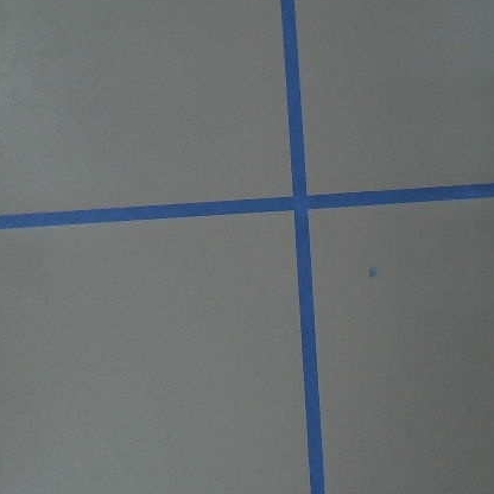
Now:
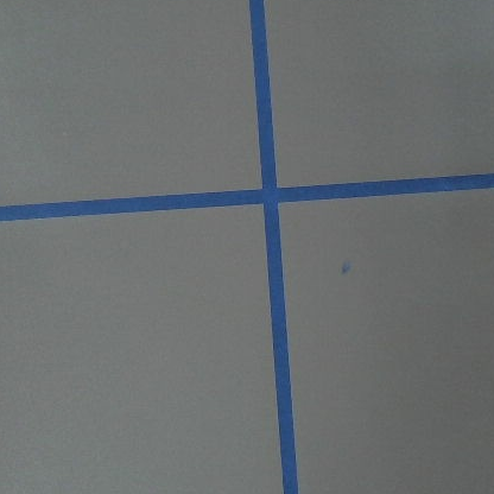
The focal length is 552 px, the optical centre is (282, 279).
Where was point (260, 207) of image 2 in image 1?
[291, 213]
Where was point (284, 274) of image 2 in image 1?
[313, 278]
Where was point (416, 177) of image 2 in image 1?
[442, 185]
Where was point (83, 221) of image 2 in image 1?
[123, 226]
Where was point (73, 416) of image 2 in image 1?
[111, 411]
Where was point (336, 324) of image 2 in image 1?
[363, 327]
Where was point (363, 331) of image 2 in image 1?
[390, 334]
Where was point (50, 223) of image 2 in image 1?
[92, 229]
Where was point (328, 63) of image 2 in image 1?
[356, 76]
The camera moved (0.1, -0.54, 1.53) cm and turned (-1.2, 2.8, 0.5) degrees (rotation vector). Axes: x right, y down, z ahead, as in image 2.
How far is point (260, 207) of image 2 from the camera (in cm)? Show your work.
Match in image 1: (291, 213)
Lens distortion: small
With the camera's turn undone = (291, 213) rotated by (1.2, -2.8, -0.5) degrees = (263, 201)
Shift in y = 201 - 207 = -6 px, too small to triangulate
Depth ≈ 37.9 cm
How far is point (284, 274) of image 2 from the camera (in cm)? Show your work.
Match in image 1: (313, 278)
Lens distortion: small
With the camera's turn undone = (313, 278) rotated by (1.2, -2.8, -0.5) degrees = (286, 266)
Shift in y = 266 - 274 = -8 px, too small to triangulate
Depth ≈ 37.9 cm
